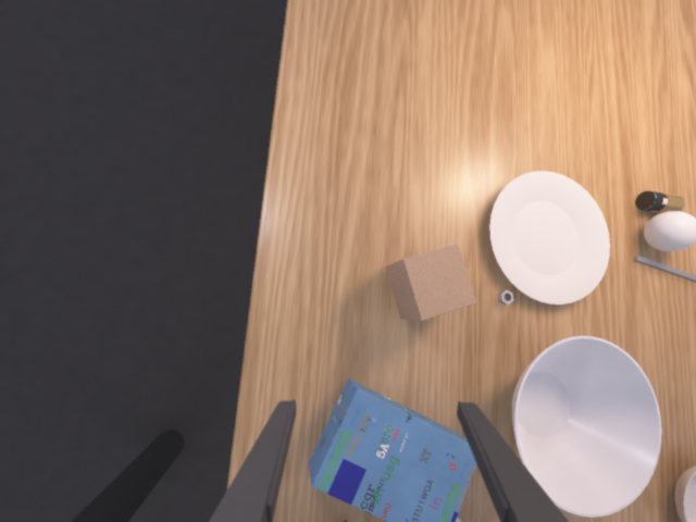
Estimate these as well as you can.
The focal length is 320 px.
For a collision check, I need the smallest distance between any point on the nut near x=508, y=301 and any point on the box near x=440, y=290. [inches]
3.3
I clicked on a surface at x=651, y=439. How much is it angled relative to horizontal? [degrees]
61
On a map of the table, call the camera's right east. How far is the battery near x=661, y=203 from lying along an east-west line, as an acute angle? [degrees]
4
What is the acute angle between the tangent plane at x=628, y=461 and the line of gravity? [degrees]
33
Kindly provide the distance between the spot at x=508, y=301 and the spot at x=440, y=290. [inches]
6.3
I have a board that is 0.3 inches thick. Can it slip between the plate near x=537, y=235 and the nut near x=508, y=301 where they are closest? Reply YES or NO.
YES.
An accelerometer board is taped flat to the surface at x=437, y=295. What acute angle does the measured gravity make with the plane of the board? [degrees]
90
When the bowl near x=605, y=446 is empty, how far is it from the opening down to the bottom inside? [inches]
3.1
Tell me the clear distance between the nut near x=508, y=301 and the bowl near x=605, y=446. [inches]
3.2
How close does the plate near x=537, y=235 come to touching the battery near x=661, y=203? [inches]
3.5
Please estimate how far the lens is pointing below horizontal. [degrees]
77
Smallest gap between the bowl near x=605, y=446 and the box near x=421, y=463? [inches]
1.7
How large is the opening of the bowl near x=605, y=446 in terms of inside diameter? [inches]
8.2
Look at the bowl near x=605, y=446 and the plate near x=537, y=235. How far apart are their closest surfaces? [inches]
2.8
